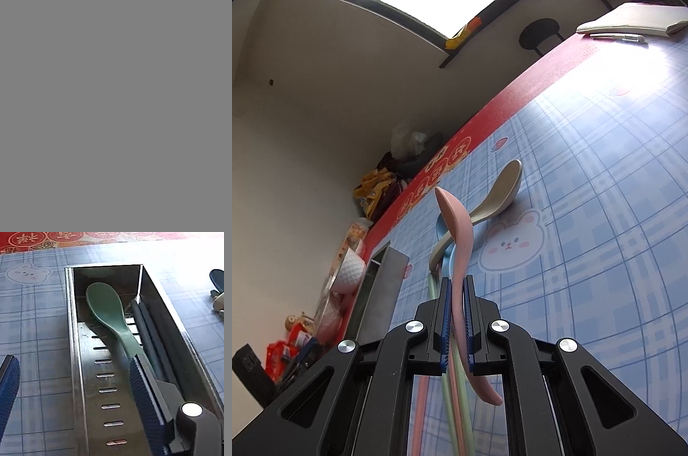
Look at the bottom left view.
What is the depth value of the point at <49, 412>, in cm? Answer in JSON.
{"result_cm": 19.4}
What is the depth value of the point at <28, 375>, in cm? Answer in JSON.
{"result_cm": 21.8}
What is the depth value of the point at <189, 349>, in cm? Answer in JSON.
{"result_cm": 19.6}
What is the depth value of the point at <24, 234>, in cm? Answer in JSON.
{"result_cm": 44.8}
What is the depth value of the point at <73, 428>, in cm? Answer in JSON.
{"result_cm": 18.6}
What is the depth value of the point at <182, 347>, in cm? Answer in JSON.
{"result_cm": 20.8}
